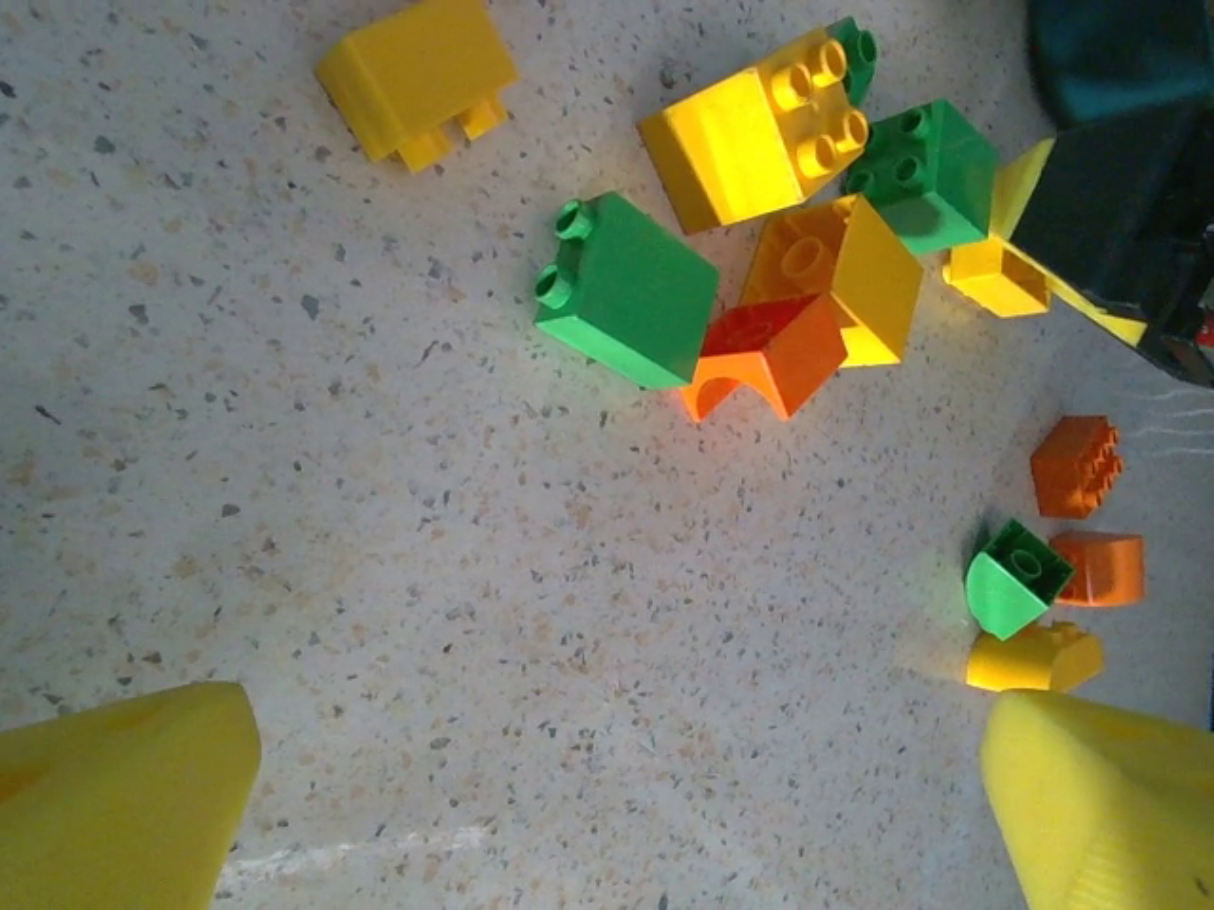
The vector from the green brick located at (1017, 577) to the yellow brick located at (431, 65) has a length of 27.9 centimeters.
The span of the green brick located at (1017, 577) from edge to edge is 4.3 centimeters.
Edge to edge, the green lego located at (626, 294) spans 4.0 centimeters.
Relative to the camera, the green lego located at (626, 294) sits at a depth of 16.6 centimeters.
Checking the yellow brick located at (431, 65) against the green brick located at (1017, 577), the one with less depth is the yellow brick.
